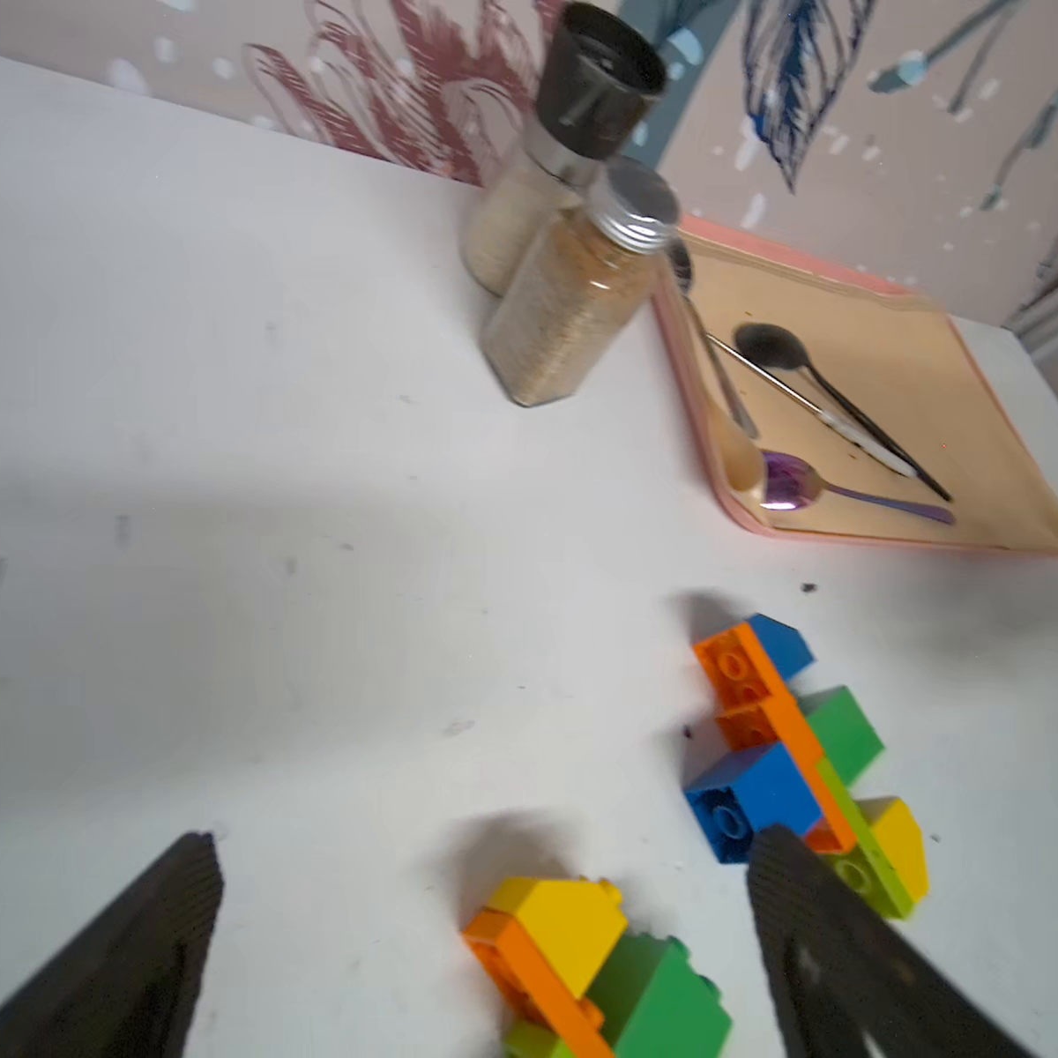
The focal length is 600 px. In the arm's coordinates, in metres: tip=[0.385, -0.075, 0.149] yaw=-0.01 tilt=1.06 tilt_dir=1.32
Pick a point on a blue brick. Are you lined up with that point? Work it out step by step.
Blue brick: at (748, 795)
Where the gripper would land if lowered straight down: (322, 876)
Error right in the image ≈ 0.167 m
Error up in the image ≈ 0.028 m
Image right, in the arm's axes = (cos(yaw), sin(yaw)) = (cos(-0.01), sin(-0.01)) = (1.000, -0.010)
Image up, in the arm's axes = (-sin(yaw), cos(yaw)) = (0.010, 1.000)
Move = error right · image right + error up · image up = 0.167 · (1.000, -0.010) + 0.028 · (0.010, 1.000) = (0.167, 0.026) m
Goal = tip + move = (0.385, -0.075) + (0.167, 0.026) = (0.552, -0.049) m
Distance to move = √(0.167² + 0.026²) = 0.169 m
Lined up (within 0.02 m)? 0.169 ≥ 0.02, so no
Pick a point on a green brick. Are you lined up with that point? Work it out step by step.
Green brick: at (842, 729)
Where the gripper would land if lowered straight down: (322, 876)
Error right in the image ≈ 0.233 m
Error up in the image ≈ 0.058 m
Image right, in the arm's axes = (cos(yaw), sin(yaw)) = (cos(-0.01), sin(-0.01)) = (1.000, -0.010)
Image up, in the arm's axes = (-sin(yaw), cos(yaw)) = (0.010, 1.000)
Move = error right · image right + error up · image up = 0.233 · (1.000, -0.010) + 0.058 · (0.010, 1.000) = (0.234, 0.056) m
Goal = tip + move = (0.385, -0.075) + (0.234, 0.056) = (0.619, -0.019) m
Distance to move = √(0.234² + 0.056²) = 0.241 m
Lined up (within 0.02 m)? 0.241 ≥ 0.02, so no
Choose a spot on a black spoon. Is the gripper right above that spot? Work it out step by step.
Black spoon: at (771, 346)
Where the gripper would land if lowered straight down: (322, 876)
Error right in the image ≈ 0.281 m
Error up in the image ≈ 0.318 m
Image right, in the arm's axes = (cos(yaw), sin(yaw)) = (cos(-0.01), sin(-0.01)) = (1.000, -0.010)
Image up, in the arm's axes = (-sin(yaw), cos(yaw)) = (0.010, 1.000)
Move = error right · image right + error up · image up = 0.281 · (1.000, -0.010) + 0.318 · (0.010, 1.000) = (0.284, 0.315) m
Goal = tip + move = (0.385, -0.075) + (0.284, 0.315) = (0.669, 0.240) m
Distance to move = √(0.284² + 0.315²) = 0.424 m
Lined up (within 0.02 m)? 0.424 ≥ 0.02, so no
